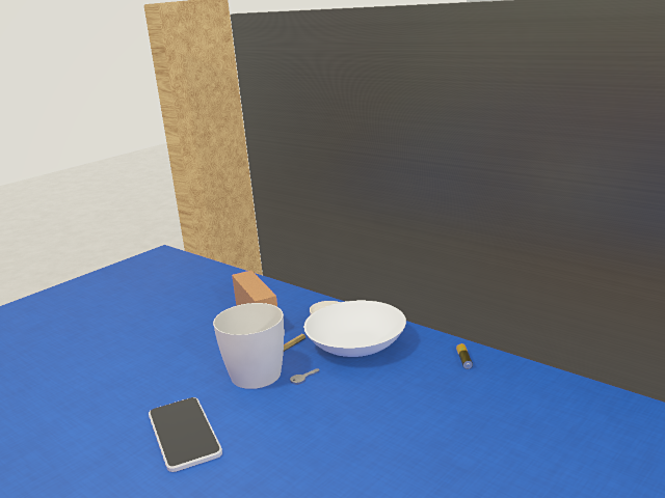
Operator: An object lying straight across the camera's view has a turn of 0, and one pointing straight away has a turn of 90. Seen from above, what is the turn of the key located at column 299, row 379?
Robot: about 37°
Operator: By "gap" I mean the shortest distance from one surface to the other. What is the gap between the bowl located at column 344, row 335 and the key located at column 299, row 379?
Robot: about 3.0 centimeters
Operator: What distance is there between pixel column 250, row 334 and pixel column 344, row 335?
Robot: about 20.9 centimeters
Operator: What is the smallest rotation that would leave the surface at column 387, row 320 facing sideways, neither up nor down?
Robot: about 43°
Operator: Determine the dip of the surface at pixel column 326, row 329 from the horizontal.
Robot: about 38°
